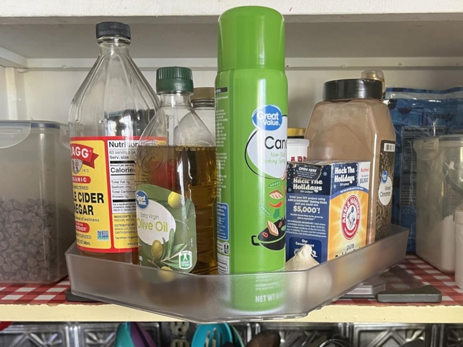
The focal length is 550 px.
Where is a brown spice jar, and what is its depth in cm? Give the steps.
Pixel: (358, 140)
Edge pixels: (337, 80), (387, 234)
Apparent span = √((387 − 337)² + (234 − 80)²) = 162 px
Physical span ≈ 16.7 cm
Distance from the camera = focal length × physical span ÷ apparent span = 550 × 16.7 ÷ 162 = 56.7 cm
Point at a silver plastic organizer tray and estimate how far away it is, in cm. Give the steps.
Pixel: (231, 286)
Edge pixels: (73, 291), (403, 256)
Apparent span = √((403 − 73)² + (291 − 256)²) = 332 px
Physical span ≈ 29.3 cm
Distance from the camera = focal length × physical span ÷ apparent span = 550 × 29.3 ÷ 332 = 48.5 cm
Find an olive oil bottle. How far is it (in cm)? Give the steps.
Pixel: (176, 182)
Edge pixels: (173, 67), (178, 269)
Apparent span = √((178 − 173)² + (269 − 67)²) = 202 px
Physical span ≈ 18.4 cm
Distance from the camera = focal length × physical span ÷ apparent span = 550 × 18.4 ÷ 202 = 50.1 cm
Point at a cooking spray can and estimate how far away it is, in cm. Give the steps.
Pixel: (251, 153)
Edge pixels: (251, 6), (253, 310)
Apparent span = √((253 − 251)² + (310 − 6)²) = 304 px
Physical span ≈ 25.9 cm
Distance from the camera = focal length × physical span ÷ apparent span = 550 × 25.9 ÷ 304 = 46.9 cm
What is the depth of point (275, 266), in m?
0.48
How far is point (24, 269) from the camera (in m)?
0.61
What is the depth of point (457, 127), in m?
0.69
